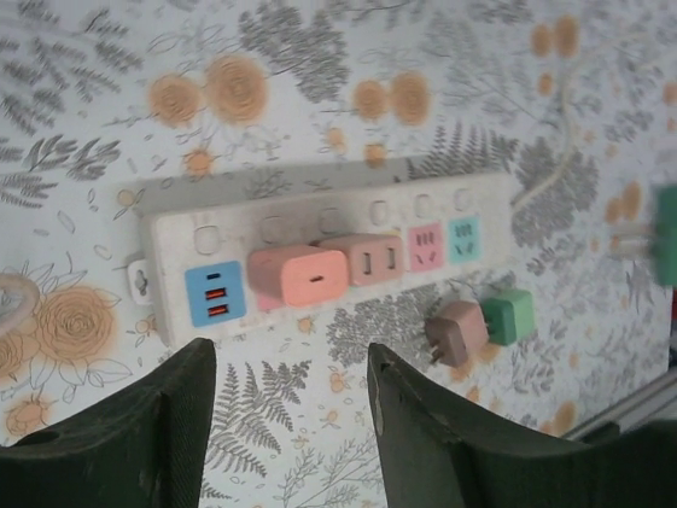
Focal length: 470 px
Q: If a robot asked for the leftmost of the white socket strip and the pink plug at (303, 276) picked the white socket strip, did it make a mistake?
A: Yes
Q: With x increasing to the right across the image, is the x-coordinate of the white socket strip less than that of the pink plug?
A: No
